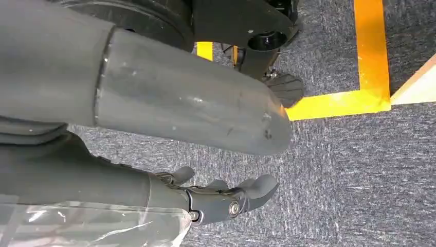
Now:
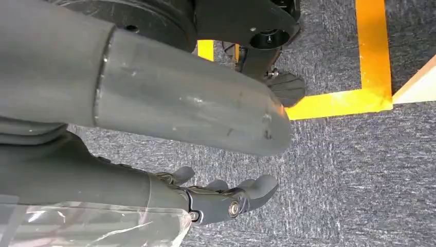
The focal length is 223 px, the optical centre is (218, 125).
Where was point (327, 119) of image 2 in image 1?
[325, 119]
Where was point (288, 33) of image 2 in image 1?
[285, 35]
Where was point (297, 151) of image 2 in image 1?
[296, 152]
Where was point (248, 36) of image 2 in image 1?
[246, 38]
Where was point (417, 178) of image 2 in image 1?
[415, 179]
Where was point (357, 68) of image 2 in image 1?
[355, 69]
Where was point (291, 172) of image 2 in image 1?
[290, 173]
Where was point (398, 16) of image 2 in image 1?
[396, 18]
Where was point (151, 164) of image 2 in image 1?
[150, 164]
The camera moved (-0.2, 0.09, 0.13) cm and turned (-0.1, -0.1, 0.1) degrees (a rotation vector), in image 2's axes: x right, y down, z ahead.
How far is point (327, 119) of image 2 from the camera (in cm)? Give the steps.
Same point in image 1: (325, 119)
Lens distortion: small
Without the rotation = (325, 119) rotated by (0.1, 0.1, -0.1) degrees = (325, 118)
Shift in x = 325 - 327 = -2 px, too small to triangulate
Estimated depth: about 59.3 cm
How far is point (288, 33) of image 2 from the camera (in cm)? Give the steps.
Same point in image 1: (285, 35)
Lens distortion: small
Without the rotation = (285, 35) rotated by (0.1, 0.1, -0.1) degrees = (285, 34)
Shift in x = 285 - 288 = -3 px, too small to triangulate
Estimated depth: about 26.7 cm
